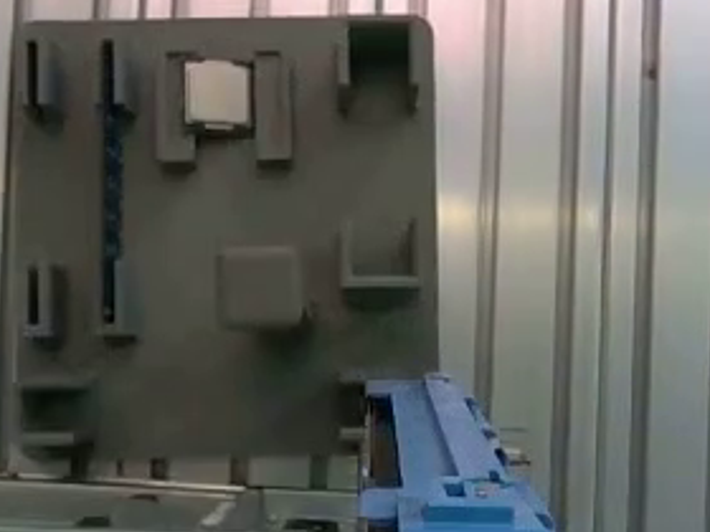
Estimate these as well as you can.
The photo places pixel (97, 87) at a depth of 0.49 metres.
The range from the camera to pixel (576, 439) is 0.50 metres.
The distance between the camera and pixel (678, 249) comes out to 0.51 metres.
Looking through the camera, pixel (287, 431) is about 0.49 metres away.
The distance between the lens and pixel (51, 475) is 0.49 metres.
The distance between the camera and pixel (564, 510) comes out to 0.50 metres.
